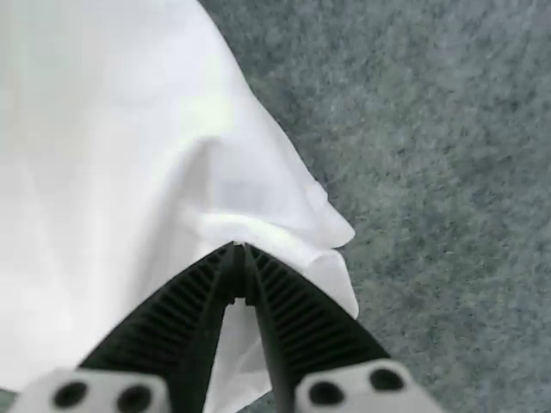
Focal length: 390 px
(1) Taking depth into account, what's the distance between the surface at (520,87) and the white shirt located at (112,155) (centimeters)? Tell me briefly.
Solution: Around 14.7 centimetres, point to point.
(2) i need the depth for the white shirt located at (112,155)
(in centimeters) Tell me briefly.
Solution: 13.3 centimetres.
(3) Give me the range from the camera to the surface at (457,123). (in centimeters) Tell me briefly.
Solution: Somewhere near 14.5 centimetres.
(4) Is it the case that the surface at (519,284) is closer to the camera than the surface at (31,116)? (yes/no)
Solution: no
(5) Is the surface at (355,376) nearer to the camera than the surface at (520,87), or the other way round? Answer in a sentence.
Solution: The surface at (355,376) is closest.
